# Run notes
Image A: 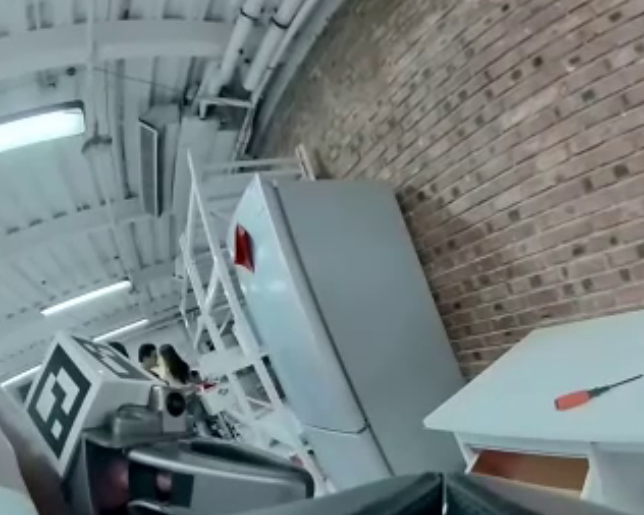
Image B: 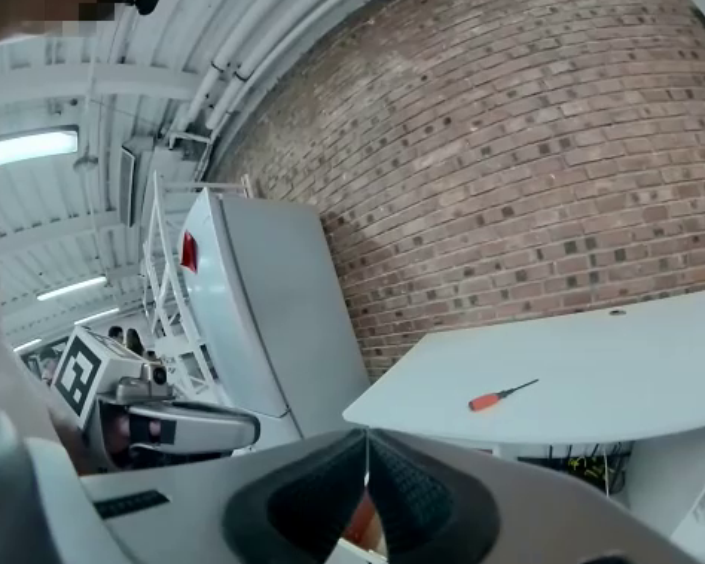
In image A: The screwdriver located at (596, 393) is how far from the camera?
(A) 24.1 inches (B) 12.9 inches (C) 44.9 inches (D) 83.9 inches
(B) 12.9 inches
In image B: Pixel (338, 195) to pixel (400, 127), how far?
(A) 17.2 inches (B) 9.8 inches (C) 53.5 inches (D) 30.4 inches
(A) 17.2 inches
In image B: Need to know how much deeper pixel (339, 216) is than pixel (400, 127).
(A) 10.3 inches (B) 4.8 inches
(A) 10.3 inches
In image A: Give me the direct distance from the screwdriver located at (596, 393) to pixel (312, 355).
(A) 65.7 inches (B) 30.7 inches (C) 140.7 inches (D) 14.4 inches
(B) 30.7 inches
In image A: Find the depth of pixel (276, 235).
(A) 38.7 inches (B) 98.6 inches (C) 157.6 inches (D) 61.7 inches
(A) 38.7 inches
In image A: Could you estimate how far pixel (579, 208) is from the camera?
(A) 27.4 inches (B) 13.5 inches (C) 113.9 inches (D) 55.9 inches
(A) 27.4 inches
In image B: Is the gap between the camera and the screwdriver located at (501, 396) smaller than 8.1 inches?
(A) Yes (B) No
(B) No
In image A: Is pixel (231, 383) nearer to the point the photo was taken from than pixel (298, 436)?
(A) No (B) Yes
(A) No
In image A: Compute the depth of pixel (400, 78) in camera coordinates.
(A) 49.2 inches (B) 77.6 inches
(A) 49.2 inches
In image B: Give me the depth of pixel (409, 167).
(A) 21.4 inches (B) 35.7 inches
(B) 35.7 inches
